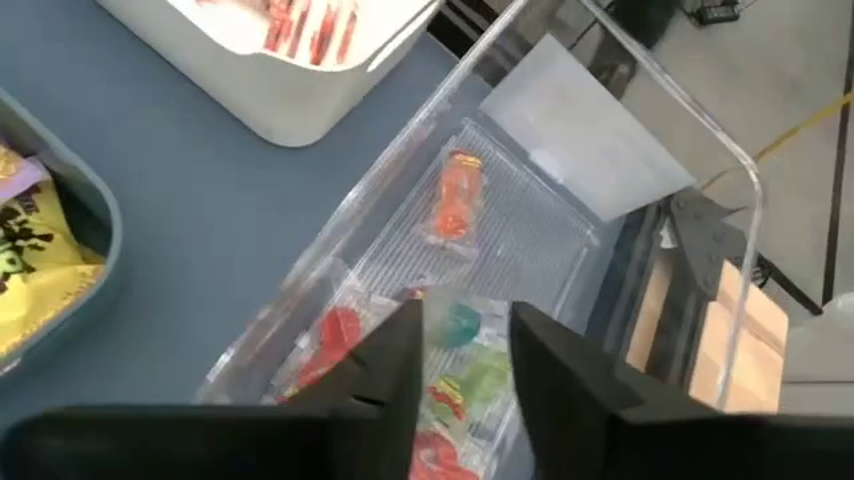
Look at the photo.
Find the left/right offset of the teal container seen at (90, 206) relative to the tips of the gripper.

left by 13.4cm

Using the camera on my hand, how far up or down is the teal container from where I point?

up by 1.4cm

Depth to the teal container, please.

approx. 15.5cm

